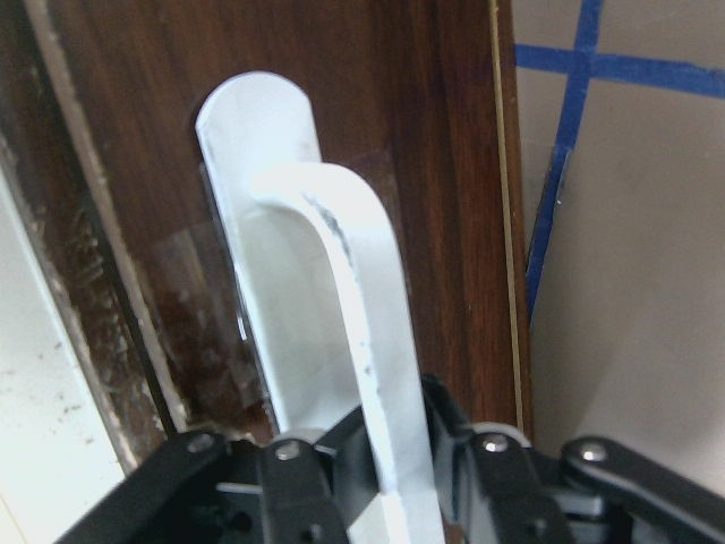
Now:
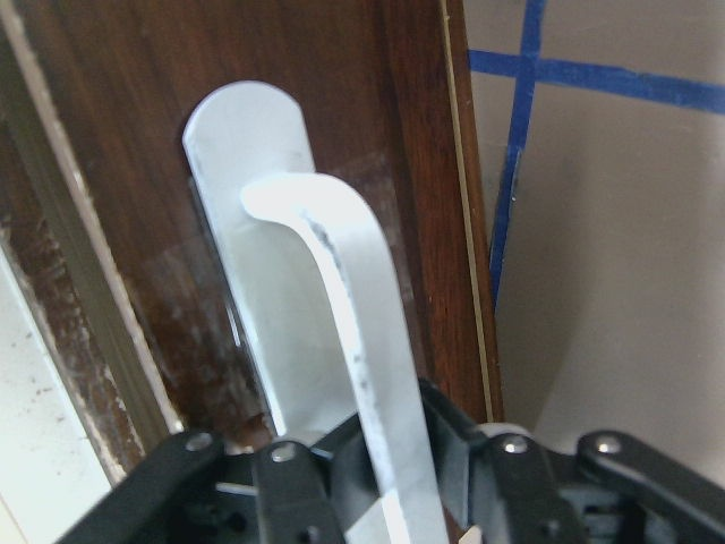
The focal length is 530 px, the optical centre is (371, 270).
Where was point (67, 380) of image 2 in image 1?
[100, 396]
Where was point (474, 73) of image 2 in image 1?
[520, 69]
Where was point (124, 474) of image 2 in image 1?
hidden
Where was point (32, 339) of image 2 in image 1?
[61, 349]
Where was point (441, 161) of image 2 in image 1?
[484, 161]
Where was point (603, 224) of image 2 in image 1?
[659, 230]
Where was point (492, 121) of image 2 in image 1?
[538, 120]
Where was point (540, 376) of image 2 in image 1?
[578, 389]
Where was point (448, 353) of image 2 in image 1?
[484, 364]
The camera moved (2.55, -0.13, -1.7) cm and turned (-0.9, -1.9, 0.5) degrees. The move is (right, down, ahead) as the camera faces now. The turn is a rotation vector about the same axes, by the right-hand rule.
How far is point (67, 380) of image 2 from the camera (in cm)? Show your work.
Match in image 1: (100, 396)
Lens distortion: small
Corrected for the turn = (100, 396) rotated by (0.9, 1.9, -0.5) degrees = (124, 388)
Parallax in x = 124 - 67 = 57 px
Pixels from centre = 124 - 371 = -247 px
Depth = (focal length × move right - pixels from centre × move ahead) / parallax = (530 × 2.55 - (-247) × (-1.7)) / 57 = (1351.5 - 419.9) / 57 = 931.6 / 57 = 16.3 cm
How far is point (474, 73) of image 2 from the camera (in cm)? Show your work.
Match in image 1: (520, 69)
Lens distortion: small
Corrected for the turn = (520, 69) rotated by (0.9, 1.9, -0.5) degrees = (538, 56)
Parallax in x = 538 - 474 = 64 px
Pixels from centre = 538 - 371 = 167 px
Depth = (focal length × move right - pixels from centre × move ahead) / parallax = (530 × 2.55 - 167 × (-1.7)) / 64 = (1351.5 - (-283.9)) / 64 = 1635.4 / 64 = 25.6 cm
